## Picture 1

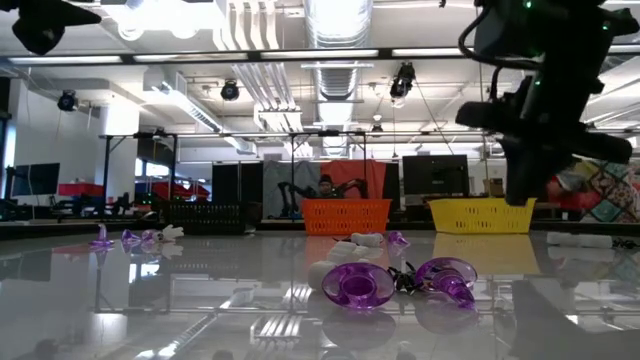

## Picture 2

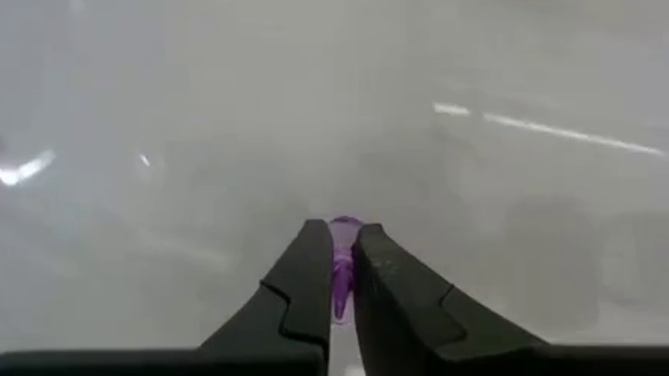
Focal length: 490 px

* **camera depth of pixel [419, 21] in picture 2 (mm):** 149
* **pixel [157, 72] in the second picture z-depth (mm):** 160
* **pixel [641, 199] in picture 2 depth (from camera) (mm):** 143
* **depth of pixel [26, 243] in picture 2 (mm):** 167
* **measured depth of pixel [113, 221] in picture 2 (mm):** 163
